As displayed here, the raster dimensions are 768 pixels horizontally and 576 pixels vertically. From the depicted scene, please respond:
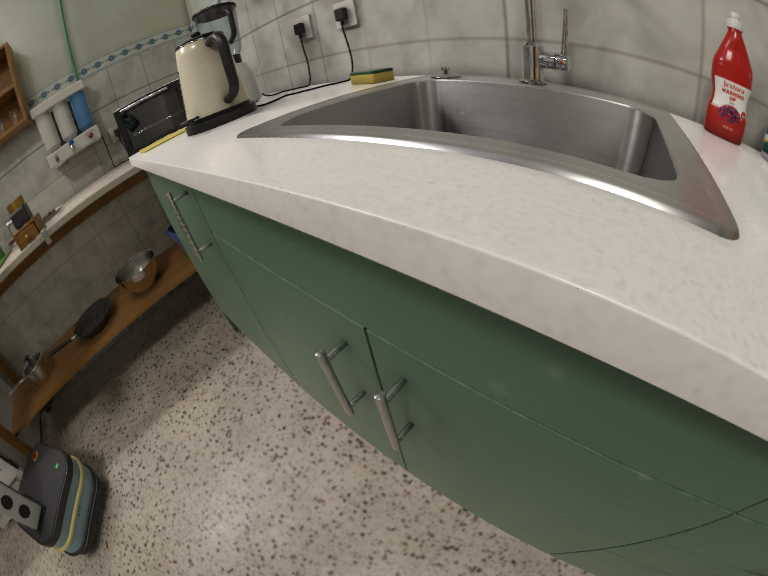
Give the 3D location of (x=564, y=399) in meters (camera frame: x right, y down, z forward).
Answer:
(0.124, 0.076, 0.184)

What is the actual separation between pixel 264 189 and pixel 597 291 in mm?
201

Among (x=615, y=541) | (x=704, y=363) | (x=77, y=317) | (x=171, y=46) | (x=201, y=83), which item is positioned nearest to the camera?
(x=704, y=363)

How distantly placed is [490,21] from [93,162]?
1.804 metres

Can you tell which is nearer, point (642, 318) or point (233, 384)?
point (642, 318)

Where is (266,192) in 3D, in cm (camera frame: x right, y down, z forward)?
(-8.0, -6.5, 20.0)

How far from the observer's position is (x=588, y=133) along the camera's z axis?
41.5 cm

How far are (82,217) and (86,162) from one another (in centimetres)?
28.5

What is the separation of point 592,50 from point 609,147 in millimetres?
215

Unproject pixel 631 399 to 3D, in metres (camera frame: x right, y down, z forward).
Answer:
(0.149, 0.067, 0.141)

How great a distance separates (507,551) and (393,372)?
0.752 m

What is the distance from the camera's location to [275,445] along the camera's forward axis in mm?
951

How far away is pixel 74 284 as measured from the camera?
1.151 meters

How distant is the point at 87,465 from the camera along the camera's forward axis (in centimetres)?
75.9

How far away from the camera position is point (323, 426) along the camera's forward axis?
3.259ft

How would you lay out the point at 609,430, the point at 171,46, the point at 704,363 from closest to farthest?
the point at 704,363 → the point at 609,430 → the point at 171,46

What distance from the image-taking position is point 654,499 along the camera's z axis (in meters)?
0.164

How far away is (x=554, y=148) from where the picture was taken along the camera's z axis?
0.474 metres

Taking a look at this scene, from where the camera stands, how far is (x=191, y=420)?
104.0 centimetres

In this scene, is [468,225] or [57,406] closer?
[468,225]

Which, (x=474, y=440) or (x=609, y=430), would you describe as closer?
(x=609, y=430)

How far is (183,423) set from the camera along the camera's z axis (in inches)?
40.53

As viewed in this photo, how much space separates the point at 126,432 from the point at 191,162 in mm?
1393
